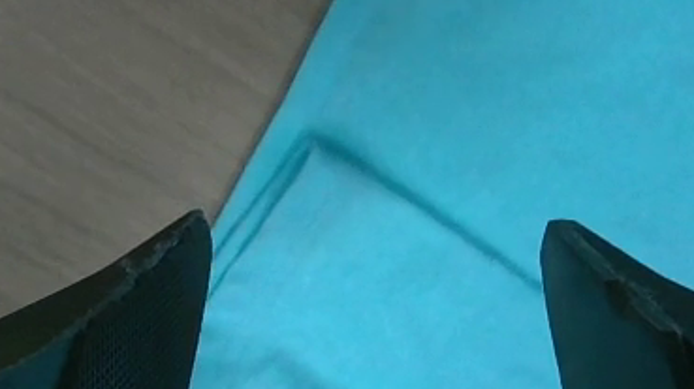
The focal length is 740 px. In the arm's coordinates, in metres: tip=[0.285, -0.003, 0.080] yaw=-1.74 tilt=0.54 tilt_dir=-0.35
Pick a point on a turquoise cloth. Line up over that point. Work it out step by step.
Turquoise cloth: pixel (636, 10)
Going straight down, the gripper lands at: (357, 129)
Gap right in the picture ≈ 0.079 m
Gap up in the picture ≈ 0.034 m
Picture right, in the arm's axes = (cos(yaw), sin(yaw)) = (cos(-1.74), sin(-1.74)) = (-0.168, -0.986)
Picture up, in the arm's axes = (-sin(yaw), cos(yaw)) = (0.986, -0.168)
Move = gap right × picture right + gap up × picture up = 0.079 × (-0.168, -0.986) + 0.034 × (0.986, -0.168) = (0.020, -0.084) m
New position = tip + move = (0.285, -0.003) + (0.020, -0.084) = (0.305, -0.087) m
Length of the move = √(0.020² + (-0.084)²) = 0.086 m
Lined up already (within 0.02 m)? 0.086 ≥ 0.02, so no
